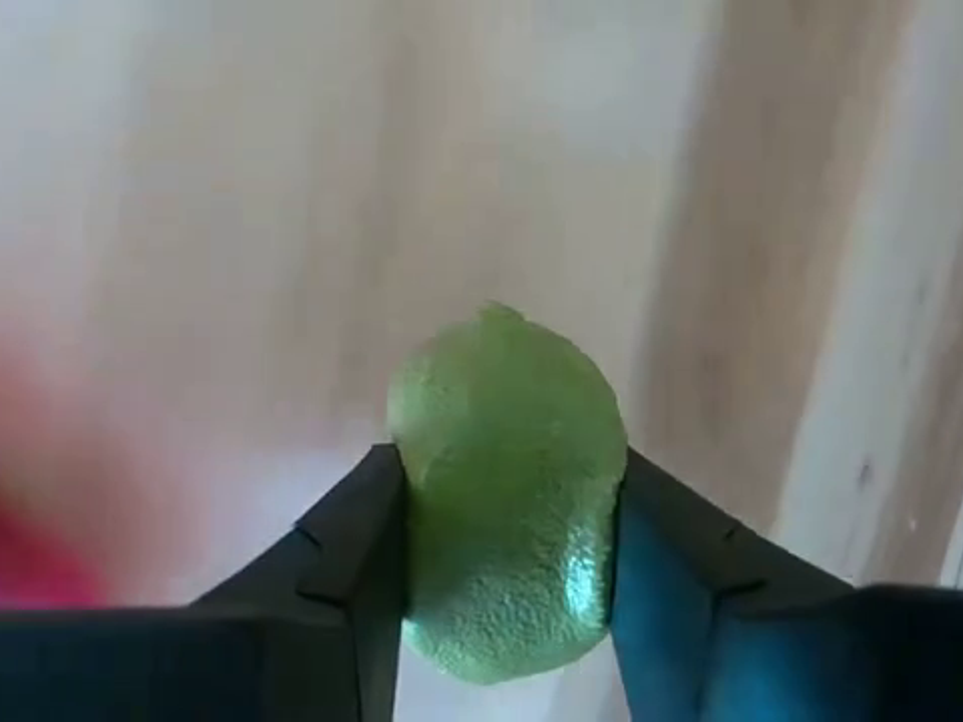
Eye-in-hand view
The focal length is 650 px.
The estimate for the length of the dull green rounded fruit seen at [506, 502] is 56 mm.
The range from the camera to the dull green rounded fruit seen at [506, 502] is 90 mm.
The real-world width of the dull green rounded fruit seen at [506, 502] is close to 29 mm.
